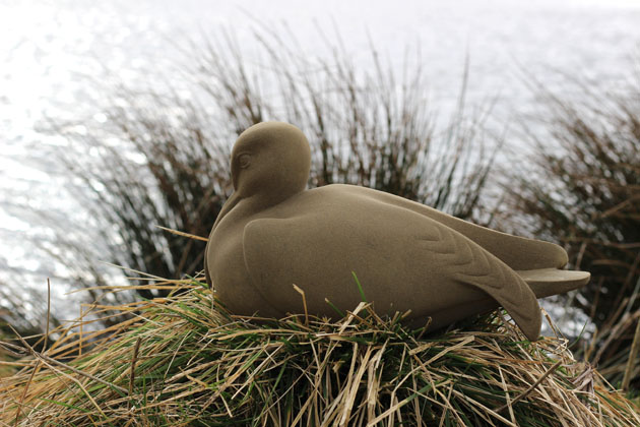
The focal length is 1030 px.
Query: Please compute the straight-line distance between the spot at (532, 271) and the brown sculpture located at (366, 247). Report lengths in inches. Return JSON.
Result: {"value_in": 7.4}
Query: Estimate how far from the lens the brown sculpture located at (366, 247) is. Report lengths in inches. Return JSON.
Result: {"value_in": 40.2}
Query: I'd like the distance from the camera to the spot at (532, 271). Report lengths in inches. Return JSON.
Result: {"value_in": 42.4}
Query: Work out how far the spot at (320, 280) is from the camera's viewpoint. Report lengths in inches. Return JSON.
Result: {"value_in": 40.0}
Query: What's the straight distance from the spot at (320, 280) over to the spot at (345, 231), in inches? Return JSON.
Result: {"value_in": 2.2}
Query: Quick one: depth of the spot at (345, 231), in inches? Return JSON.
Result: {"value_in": 40.4}
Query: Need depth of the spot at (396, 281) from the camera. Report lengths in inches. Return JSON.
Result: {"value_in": 39.8}
